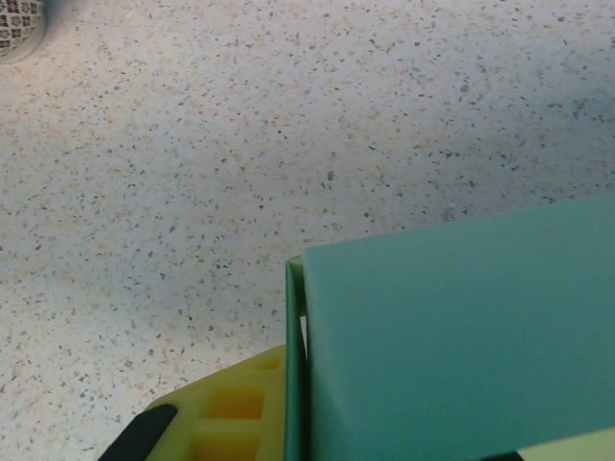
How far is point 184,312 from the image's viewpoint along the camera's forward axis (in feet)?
0.656

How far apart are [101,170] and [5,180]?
0.075m

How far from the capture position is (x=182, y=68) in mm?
242

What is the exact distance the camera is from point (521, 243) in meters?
0.067

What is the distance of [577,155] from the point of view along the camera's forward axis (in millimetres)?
179

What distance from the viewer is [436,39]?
209 mm

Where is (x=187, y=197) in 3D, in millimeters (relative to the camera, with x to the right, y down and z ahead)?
(-69, -19, 217)

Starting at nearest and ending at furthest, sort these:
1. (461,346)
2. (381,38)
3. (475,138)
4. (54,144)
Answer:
(461,346), (475,138), (381,38), (54,144)

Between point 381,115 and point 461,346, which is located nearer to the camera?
point 461,346

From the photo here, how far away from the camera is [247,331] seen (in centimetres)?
19.1

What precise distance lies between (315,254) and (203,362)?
15.0cm

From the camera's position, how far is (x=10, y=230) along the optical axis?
23.9cm

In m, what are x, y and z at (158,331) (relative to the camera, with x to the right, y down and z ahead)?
(-0.080, 0.055, 0.200)

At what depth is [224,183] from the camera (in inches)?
8.44

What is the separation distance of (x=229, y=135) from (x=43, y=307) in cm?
15.0

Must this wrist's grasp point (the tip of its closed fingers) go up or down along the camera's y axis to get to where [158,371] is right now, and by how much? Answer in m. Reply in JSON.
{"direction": "down", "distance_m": 0.040}

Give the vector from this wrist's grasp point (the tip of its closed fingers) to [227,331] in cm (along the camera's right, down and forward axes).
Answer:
(-4.3, 1.8, 10.0)

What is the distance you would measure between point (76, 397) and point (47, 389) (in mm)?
20

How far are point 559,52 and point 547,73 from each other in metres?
0.014

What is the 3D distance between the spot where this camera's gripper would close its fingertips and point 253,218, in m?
0.123

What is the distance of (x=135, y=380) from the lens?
196 mm

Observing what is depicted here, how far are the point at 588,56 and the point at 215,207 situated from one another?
211mm

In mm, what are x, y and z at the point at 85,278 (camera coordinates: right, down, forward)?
(-131, 28, 218)

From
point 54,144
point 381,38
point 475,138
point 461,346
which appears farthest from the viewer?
point 54,144

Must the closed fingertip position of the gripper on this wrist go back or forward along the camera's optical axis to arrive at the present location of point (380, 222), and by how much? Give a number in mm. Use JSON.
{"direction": "forward", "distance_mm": 97}

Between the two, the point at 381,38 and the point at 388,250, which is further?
the point at 381,38
